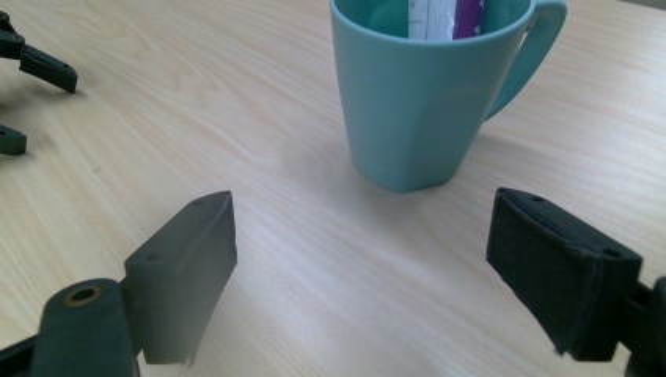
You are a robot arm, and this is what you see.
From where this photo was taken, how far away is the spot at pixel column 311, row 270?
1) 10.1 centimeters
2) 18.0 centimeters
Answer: 2
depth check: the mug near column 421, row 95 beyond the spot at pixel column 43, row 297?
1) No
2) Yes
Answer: 1
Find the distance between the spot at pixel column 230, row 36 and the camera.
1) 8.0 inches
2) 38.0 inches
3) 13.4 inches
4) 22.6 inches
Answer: 3
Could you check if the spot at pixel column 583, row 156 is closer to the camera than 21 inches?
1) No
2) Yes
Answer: 2
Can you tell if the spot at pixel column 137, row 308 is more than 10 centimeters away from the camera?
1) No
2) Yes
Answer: 1
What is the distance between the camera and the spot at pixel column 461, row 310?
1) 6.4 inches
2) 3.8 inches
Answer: 1
